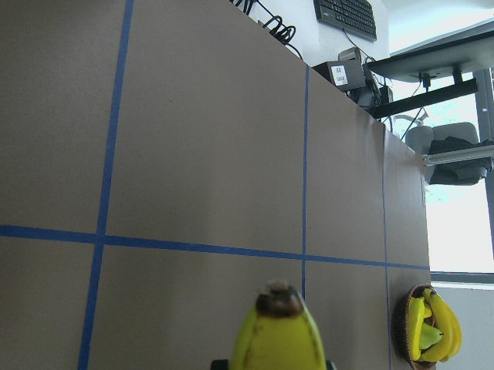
For a robot that picked up the banana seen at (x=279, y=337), which way would it carry it to reach the green pear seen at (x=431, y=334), left or right in the frame?
Answer:
Right.
Quick check: is the green pear narrow enough for fingers that open to 110 mm?
Answer:
Yes.
would the green pear travel farther from the camera or closer to it on its way to the banana?
Answer:
Closer.
